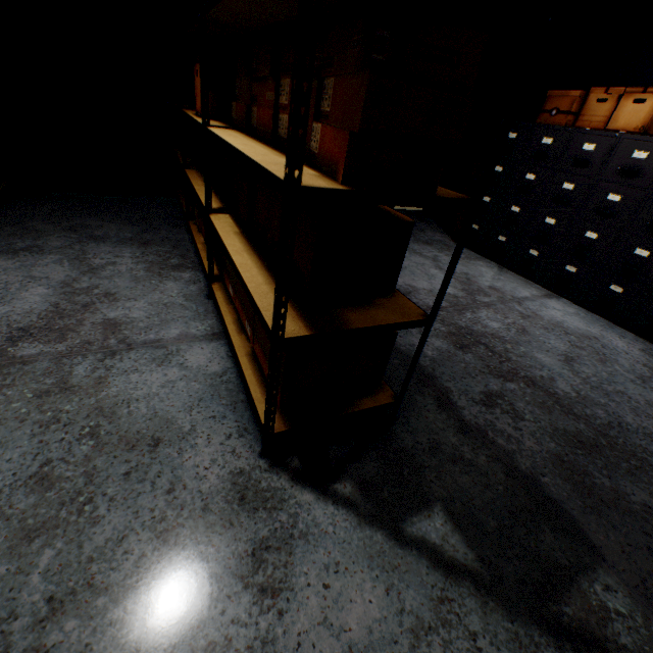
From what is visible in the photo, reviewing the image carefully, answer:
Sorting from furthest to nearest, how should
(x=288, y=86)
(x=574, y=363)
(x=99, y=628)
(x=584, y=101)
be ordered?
(x=584, y=101), (x=574, y=363), (x=288, y=86), (x=99, y=628)

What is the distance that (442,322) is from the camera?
2.31 metres

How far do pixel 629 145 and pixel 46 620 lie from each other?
4.12 metres

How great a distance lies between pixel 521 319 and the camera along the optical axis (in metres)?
2.56

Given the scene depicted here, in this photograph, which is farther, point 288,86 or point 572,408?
point 572,408

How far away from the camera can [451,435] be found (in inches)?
57.1

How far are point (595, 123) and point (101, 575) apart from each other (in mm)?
4268

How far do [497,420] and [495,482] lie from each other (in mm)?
365

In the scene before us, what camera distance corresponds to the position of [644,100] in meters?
2.71

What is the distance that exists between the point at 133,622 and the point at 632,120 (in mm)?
4108

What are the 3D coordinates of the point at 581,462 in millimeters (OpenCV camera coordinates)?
(1119, 599, 1436)

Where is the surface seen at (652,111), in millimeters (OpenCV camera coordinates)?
(2453, -1616, 2457)

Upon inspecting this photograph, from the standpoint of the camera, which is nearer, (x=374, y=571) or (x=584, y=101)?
(x=374, y=571)

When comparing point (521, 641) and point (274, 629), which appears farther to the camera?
point (521, 641)

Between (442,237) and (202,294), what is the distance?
130 inches

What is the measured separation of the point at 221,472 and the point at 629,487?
165 cm

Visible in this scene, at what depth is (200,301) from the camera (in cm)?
204

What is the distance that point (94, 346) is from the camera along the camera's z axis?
156 cm

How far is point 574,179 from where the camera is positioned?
9.57 feet

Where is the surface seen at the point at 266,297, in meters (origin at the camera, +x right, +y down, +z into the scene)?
(-0.21, -0.10, 1.13)

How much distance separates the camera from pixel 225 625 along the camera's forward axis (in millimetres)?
811

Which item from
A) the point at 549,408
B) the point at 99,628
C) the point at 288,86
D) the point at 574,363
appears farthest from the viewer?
the point at 574,363

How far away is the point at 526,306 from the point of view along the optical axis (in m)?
2.80
